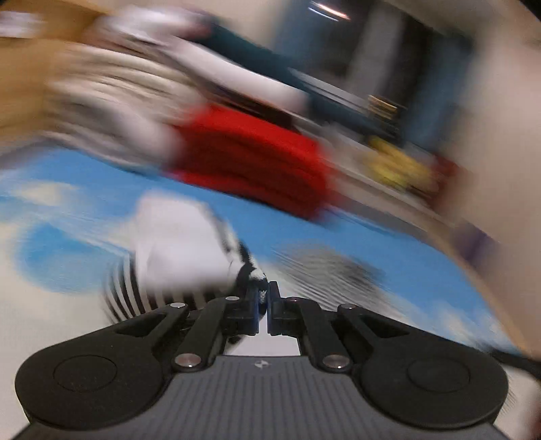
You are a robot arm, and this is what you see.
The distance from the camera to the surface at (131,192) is 57.3 centimetres.
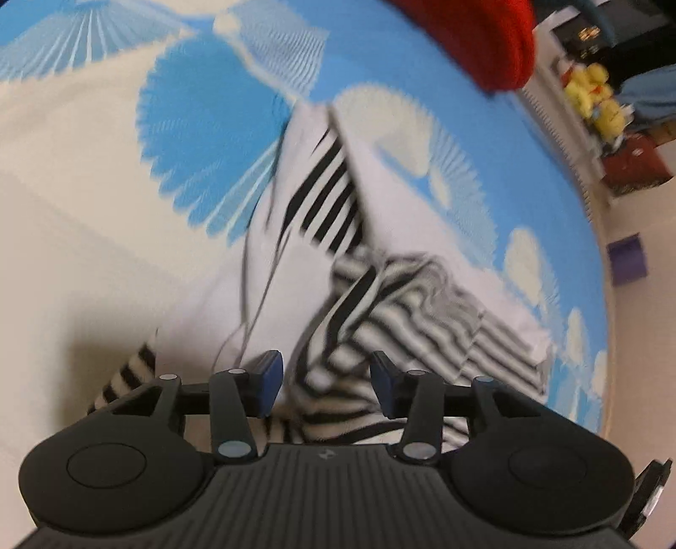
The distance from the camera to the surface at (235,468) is 5.3 centimetres.
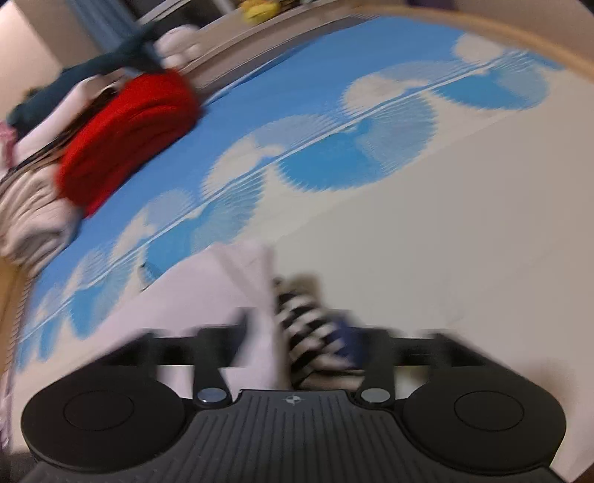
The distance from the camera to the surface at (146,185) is 70.4 centimetres.
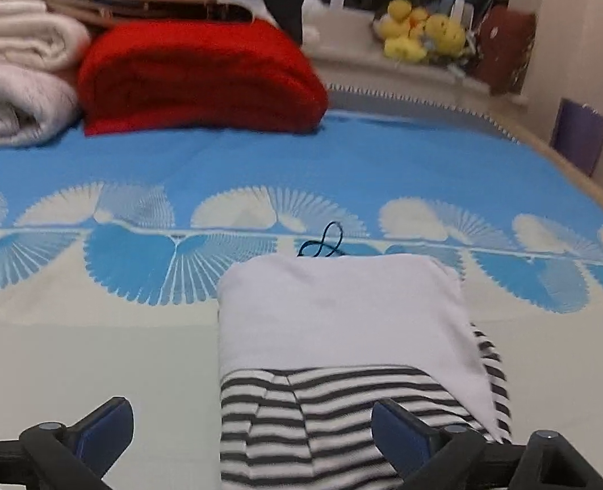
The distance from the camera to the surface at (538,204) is 96.5 centimetres.
